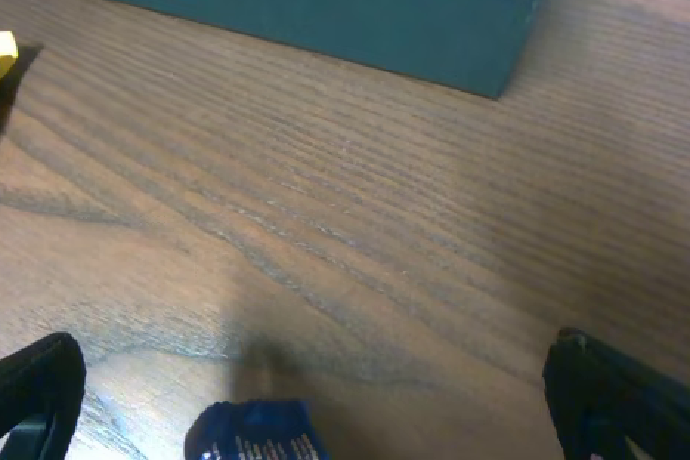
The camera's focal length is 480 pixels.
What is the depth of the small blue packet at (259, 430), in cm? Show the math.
Physical span: about 3.1 cm
Endpoints: (189, 430), (312, 430)
Apparent span = 312 - 189 = 123 px
Depth = focal length * physical span / apparent span = 480 * 3.1 / 123 = 12.1 cm
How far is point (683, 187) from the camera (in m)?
0.163
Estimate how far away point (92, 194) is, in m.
0.177
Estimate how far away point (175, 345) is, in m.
0.149
